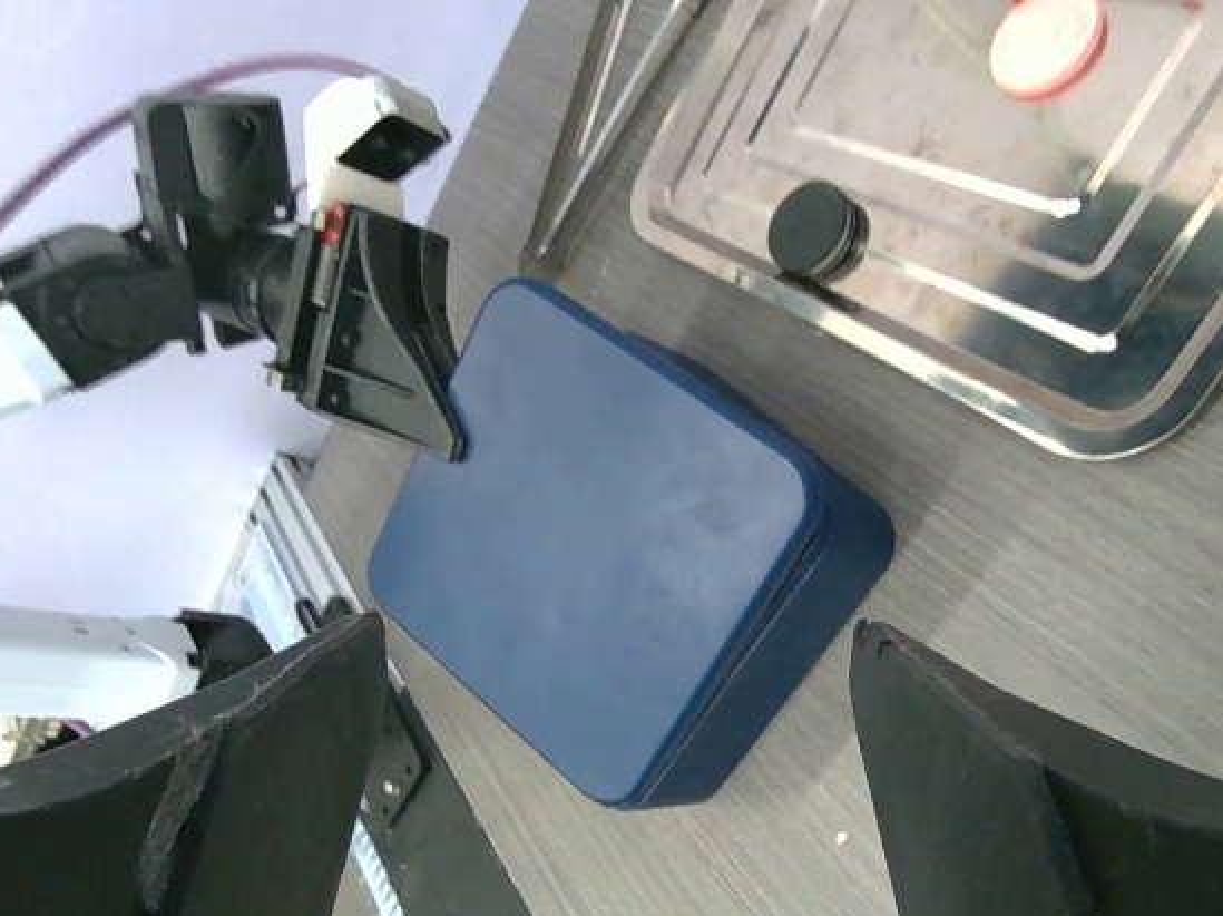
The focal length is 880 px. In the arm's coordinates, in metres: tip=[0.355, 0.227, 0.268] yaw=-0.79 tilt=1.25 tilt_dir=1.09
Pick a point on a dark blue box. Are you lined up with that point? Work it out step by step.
Dark blue box: pixel (636, 567)
Where the gripper would land if lowered vertically: (1068, 709)
Gap right in the picture ≈ -0.135 m
Gap up in the picture ≈ 0.058 m
Picture right, in the arm's axes = (cos(yaw), sin(yaw)) = (cos(-0.79), sin(-0.79)) = (0.704, -0.710)
Picture up, in the arm's axes = (-sin(yaw), cos(yaw)) = (0.710, 0.704)
Move = gap right * picture right + gap up * picture up = -0.135 * (0.704, -0.710) + 0.058 * (0.710, 0.704) = (-0.054, 0.137) m
Target = tip + move = (0.355, 0.227) + (-0.054, 0.137) = (0.301, 0.364) m
Length of the move = sqrt((-0.054)^2 + 0.137^2) = 0.147 m
Lined up (within 0.02 m)? 0.147 >= 0.02, so no
